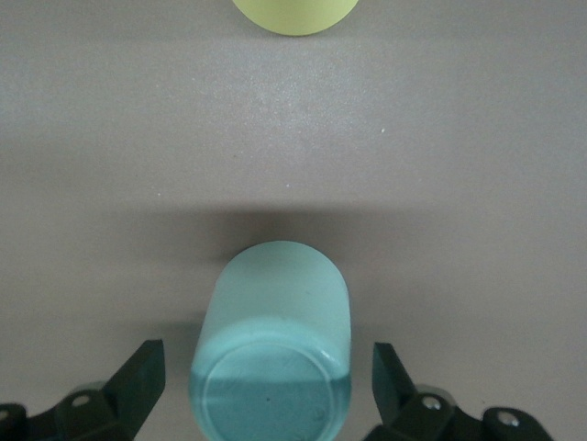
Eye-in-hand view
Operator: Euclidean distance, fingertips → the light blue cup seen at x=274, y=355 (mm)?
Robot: 52 millimeters.
